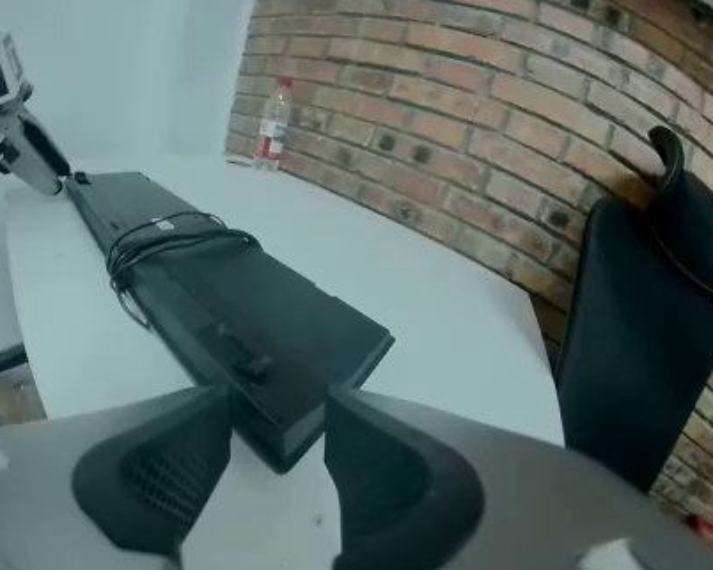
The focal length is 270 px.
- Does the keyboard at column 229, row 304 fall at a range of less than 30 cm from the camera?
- Yes
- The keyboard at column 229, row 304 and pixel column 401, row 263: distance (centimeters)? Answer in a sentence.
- Measured in 3D, the distance from the keyboard at column 229, row 304 to pixel column 401, row 263 is 28.7 cm.
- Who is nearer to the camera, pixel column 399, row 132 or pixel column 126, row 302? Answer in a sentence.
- Between pixel column 126, row 302 and pixel column 399, row 132, the nearer to the camera turns out to be pixel column 126, row 302.
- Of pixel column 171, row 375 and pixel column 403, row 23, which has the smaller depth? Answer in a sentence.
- In the depth comparison of pixel column 171, row 375 and pixel column 403, row 23, the closer one is pixel column 171, row 375.
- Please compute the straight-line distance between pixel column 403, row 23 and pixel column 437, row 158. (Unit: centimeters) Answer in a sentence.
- The distance of pixel column 403, row 23 from pixel column 437, row 158 is about 29.8 cm.
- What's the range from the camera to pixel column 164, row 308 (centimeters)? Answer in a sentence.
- Along the camera's viewing axis, pixel column 164, row 308 is 12.6 cm out.
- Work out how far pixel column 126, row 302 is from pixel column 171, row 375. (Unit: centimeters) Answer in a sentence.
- Pixel column 171, row 375 lies at a distance from pixel column 126, row 302 of about 7.0 cm.
